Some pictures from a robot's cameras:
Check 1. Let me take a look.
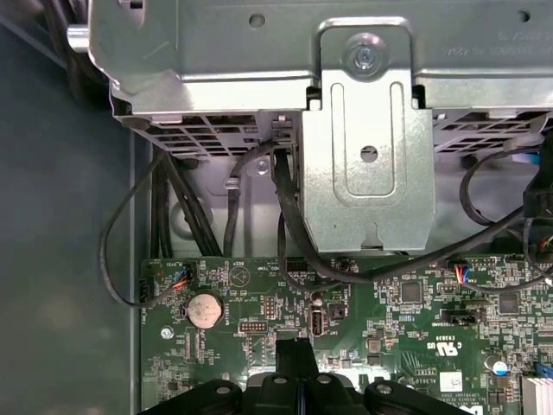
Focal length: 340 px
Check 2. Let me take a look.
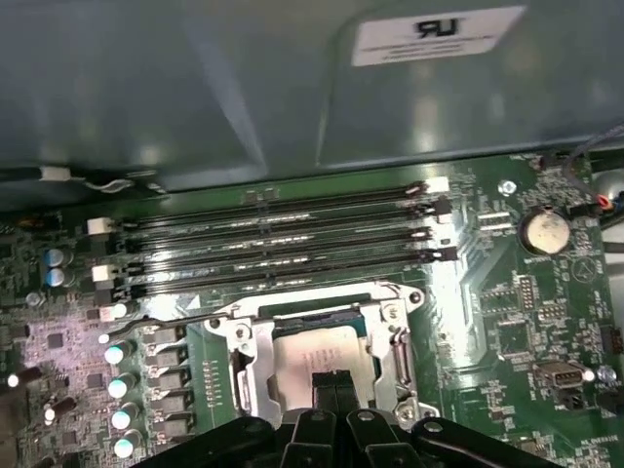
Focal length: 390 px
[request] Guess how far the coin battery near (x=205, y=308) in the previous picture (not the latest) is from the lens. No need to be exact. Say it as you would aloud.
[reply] two hundred millimetres
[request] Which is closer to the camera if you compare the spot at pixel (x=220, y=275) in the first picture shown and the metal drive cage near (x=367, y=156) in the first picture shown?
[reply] the metal drive cage near (x=367, y=156) in the first picture shown
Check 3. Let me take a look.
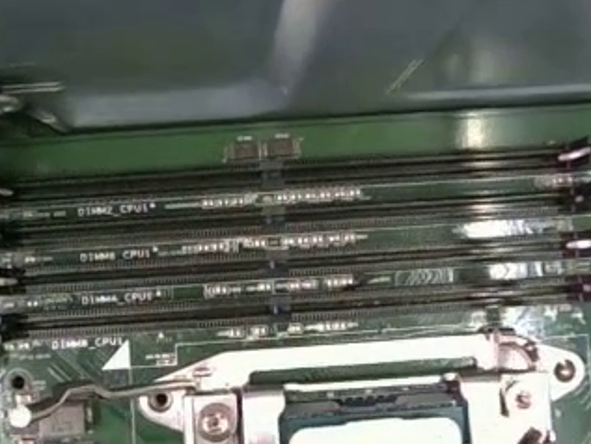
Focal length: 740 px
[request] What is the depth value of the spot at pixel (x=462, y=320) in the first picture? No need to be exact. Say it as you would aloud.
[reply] one hundred ninety-nine millimetres
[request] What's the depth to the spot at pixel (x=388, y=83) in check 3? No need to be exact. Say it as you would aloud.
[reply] one hundred fifty-eight millimetres
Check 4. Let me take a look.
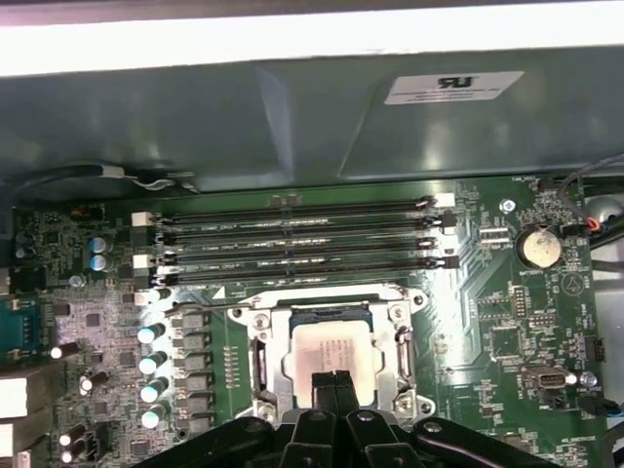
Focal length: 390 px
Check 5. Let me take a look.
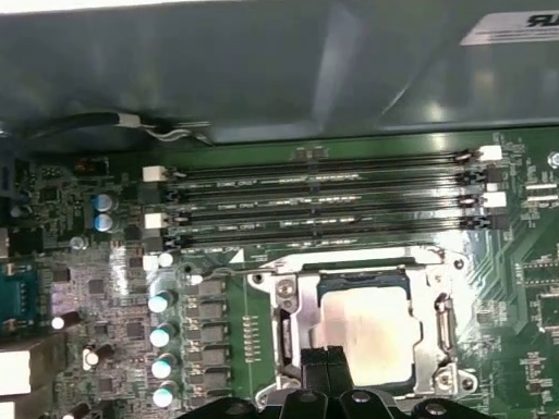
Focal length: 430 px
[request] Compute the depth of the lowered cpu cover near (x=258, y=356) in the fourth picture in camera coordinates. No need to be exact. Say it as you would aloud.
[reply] one hundred ninety-six millimetres
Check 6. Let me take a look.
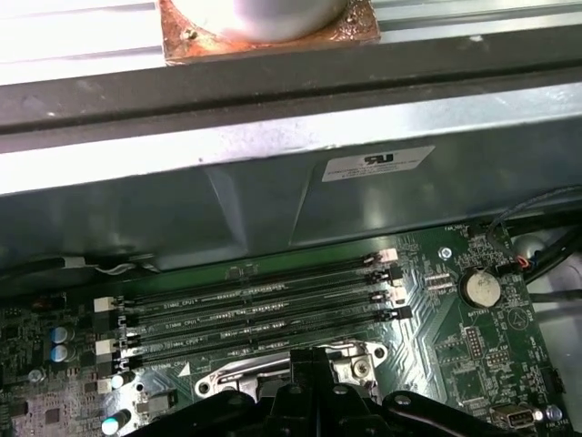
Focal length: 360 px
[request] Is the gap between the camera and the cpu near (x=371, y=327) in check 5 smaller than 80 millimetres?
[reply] no
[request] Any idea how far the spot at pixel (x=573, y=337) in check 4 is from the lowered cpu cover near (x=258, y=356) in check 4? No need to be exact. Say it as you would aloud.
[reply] one hundred sixty-seven millimetres
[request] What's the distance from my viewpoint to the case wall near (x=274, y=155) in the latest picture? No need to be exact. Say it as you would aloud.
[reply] fifty-nine millimetres
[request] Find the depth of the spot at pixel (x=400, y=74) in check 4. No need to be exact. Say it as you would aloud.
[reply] eighty-six millimetres
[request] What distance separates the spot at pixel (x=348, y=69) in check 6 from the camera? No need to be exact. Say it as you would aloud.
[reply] sixty-two millimetres
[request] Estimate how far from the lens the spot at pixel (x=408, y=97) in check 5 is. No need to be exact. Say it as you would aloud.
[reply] one hundred forty-eight millimetres
